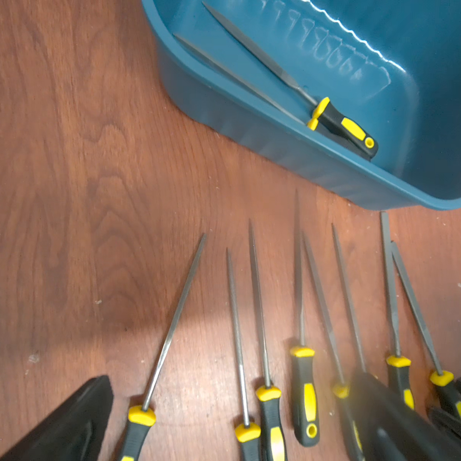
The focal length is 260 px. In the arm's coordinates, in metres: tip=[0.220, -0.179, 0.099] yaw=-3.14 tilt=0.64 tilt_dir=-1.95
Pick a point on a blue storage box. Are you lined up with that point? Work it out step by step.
Blue storage box: pixel (405, 63)
Going straight down, the gripper lands at: (199, 326)
Gap right in the picture: about 0.184 m
Gap up in the picture: about 0.214 m
Picture right, in the arm's axes = (cos(yaw), sin(yaw)) = (cos(-3.14), sin(-3.14)) = (-1.000, -0.002)
Picture up, in the arm's axes = (-sin(yaw), cos(yaw)) = (0.002, -1.000)
Move = gap right * picture right + gap up * picture up = 0.184 * (-1.000, -0.002) + 0.214 * (0.002, -1.000) = (-0.184, -0.214) m
Target = tip + move = (0.220, -0.179) + (-0.184, -0.214) = (0.036, -0.393) m
Length of the move = sqrt((-0.184)^2 + (-0.214)^2) = 0.282 m
Lined up (within 0.02 m)? 0.282 >= 0.02, so no
